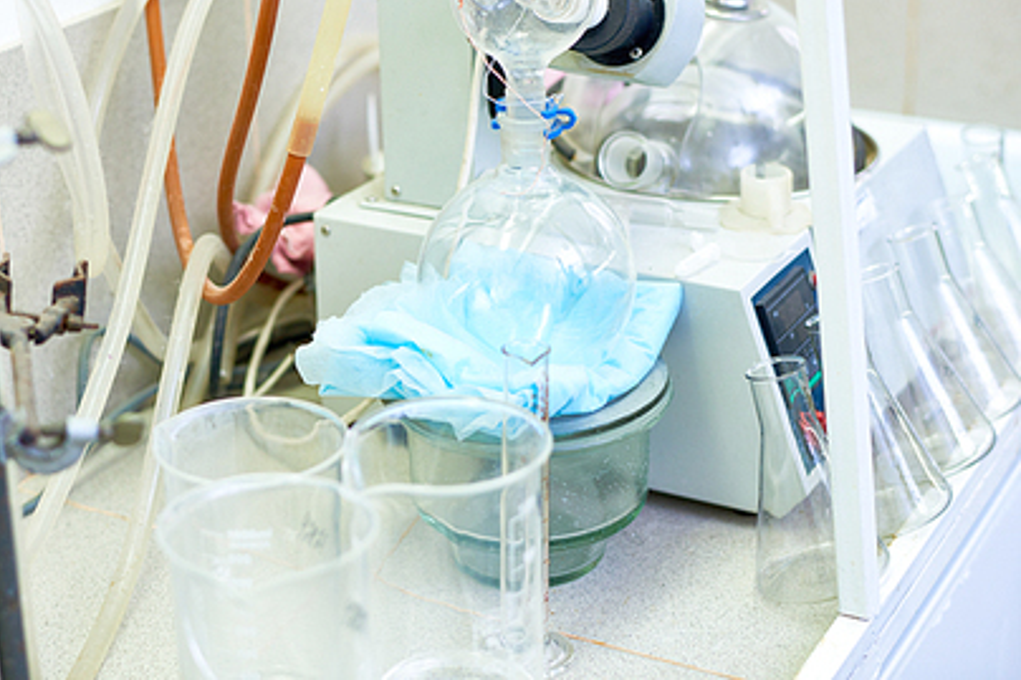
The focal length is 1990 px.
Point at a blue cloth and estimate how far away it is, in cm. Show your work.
Position in the image: (483, 322)
Edges: (296, 357), (676, 317)
Apparent size = sqrt((676 - 296)^2 + (357 - 317)^2) = 382 px
True size: about 27.0 cm
Depth = focal length * true size / apparent size = 1990 * 27.0 / 382 = 140.7 cm
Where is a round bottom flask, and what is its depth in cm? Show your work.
Position in the image: (534, 256)
Edges: (486, 175), (600, 362)
Apparent size = sqrt((600 - 486)^2 + (362 - 175)^2) = 219 px
True size: about 15.5 cm
Depth = focal length * true size / apparent size = 1990 * 15.5 / 219 = 140.8 cm
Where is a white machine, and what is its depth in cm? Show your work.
Position in the image: (711, 304)
Edges: (322, 294), (888, 259)
Apparent size = sqrt((888 - 322)^2 + (294 - 259)^2) = 567 px
True size: about 43.7 cm
Depth = focal length * true size / apparent size = 1990 * 43.7 / 567 = 153.4 cm
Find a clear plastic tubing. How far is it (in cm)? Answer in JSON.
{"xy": [145, 218], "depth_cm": 147.8}
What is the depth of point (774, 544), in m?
1.451
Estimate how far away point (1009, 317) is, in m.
1.676
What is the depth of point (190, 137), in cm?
176.2
